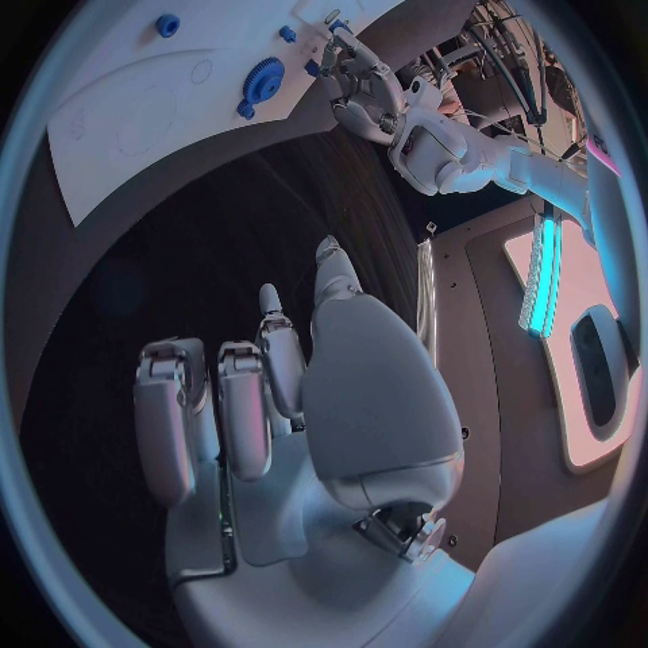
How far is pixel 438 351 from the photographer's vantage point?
1547 mm

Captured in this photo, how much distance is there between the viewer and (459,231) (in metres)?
2.163

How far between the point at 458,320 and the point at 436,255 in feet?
3.880

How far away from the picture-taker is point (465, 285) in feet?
5.440

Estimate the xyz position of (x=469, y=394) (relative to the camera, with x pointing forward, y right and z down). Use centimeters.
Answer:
(112.5, 120.2, 46.0)

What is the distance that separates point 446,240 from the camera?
2328 millimetres

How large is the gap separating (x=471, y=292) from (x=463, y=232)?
1.083 metres

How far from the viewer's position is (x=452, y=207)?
7.182 feet

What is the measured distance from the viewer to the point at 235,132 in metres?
0.219

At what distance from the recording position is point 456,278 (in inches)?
71.09

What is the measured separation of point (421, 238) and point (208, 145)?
3396 millimetres

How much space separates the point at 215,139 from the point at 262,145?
0.175 metres

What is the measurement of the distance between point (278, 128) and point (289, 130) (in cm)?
6.2

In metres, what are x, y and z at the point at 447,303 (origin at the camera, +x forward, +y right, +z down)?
(1.747, 1.444, -0.185)

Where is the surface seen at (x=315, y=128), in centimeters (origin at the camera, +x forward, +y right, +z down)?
(47.2, -1.4, -51.7)

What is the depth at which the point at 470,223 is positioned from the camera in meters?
2.044

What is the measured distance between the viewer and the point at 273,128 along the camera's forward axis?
11.79 inches
